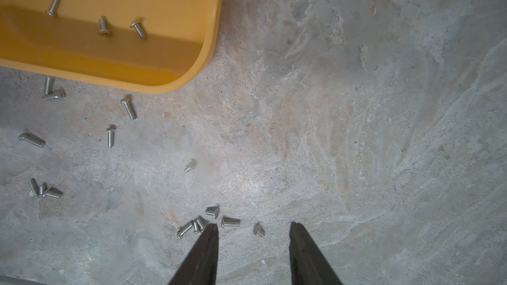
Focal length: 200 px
[request] Estimate how far the small silver screw located at 126,101 sits to the left or right of the gripper tips.
[reply] That's 14.3 cm left.
[request] Looking down the gripper's axis, how far ahead of the tips is the small silver screw located at 126,101?
[reply] Estimated 14.1 cm.
[request] Relative to the claw's center line in the wrist camera, how far up or down is the small silver screw located at 126,101?
[reply] 0.7 cm up in the tool frame.
